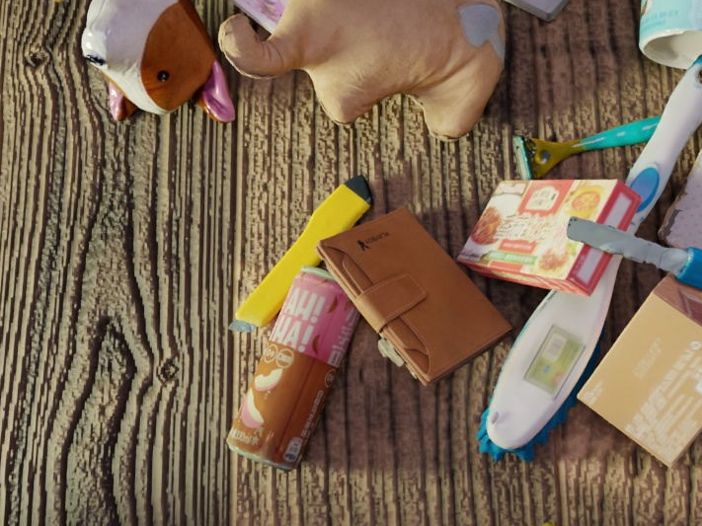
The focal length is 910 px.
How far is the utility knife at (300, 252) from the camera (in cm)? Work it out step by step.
Edge pixels: (366, 179), (235, 331)
Real span across the view ≈ 16.0 cm
Span in pixels = √((366 - 235)² + (331 - 179)²) = 201 px
Distance = focal length × real span / span in pixels = 910 × 16.0 / 201 = 72.4 cm
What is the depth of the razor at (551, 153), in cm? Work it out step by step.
Edge pixels: (513, 148), (656, 127)
Real span across the view ≈ 11.3 cm
Span in pixels = √((656 - 513)² + (148 - 127)²) = 145 px
Distance = focal length × real span / span in pixels = 910 × 11.3 / 145 = 70.9 cm
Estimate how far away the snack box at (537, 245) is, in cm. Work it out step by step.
Edge pixels: (457, 260), (640, 198)
Real span across the view ≈ 13.7 cm
Span in pixels = √((640 - 457)² + (260 - 198)²) = 193 px
Distance = focal length × real span / span in pixels = 910 × 13.7 / 193 = 64.6 cm
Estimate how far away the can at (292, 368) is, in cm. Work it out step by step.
Edge pixels: (331, 275), (257, 462)
Real span across the view ≈ 15.1 cm
Span in pixels = √((331 - 257)² + (462 - 275)²) = 201 px
Distance = focal length × real span / span in pixels = 910 × 15.1 / 201 = 68.4 cm
